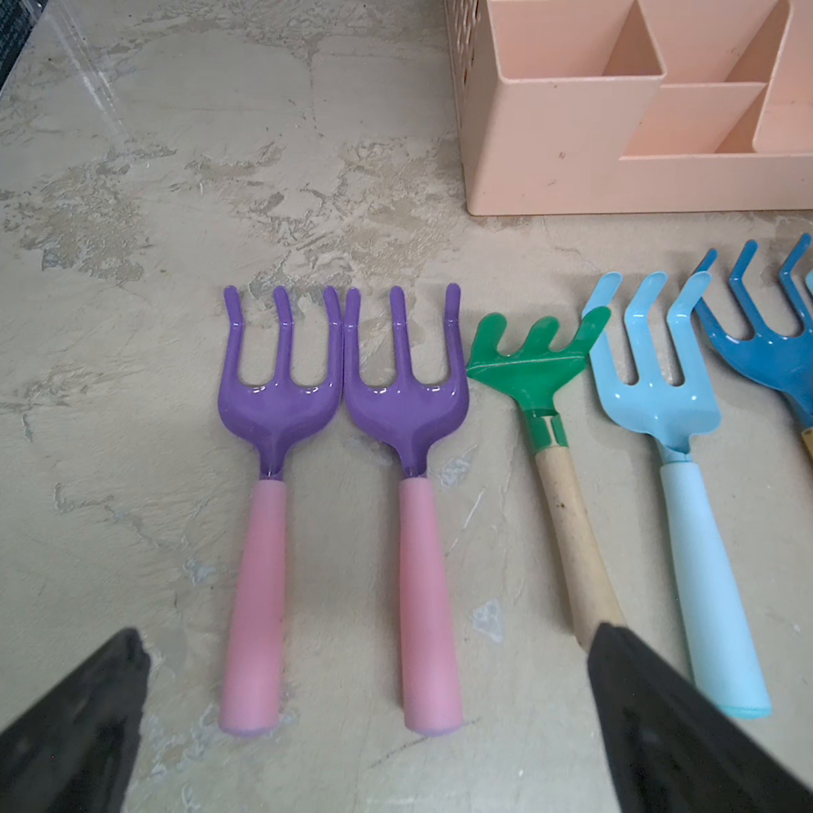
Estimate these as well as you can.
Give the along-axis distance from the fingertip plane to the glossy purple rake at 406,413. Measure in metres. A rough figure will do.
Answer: 0.16
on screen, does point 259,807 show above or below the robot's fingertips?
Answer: below
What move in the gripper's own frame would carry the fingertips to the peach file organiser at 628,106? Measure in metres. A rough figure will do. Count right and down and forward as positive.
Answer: [0.13, -0.11, 0.21]
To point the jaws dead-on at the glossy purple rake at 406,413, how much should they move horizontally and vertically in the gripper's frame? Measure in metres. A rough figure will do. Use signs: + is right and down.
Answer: [0.02, 0.04]
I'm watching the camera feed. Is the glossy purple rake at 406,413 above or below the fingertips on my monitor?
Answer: above
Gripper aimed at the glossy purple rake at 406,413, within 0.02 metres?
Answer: no
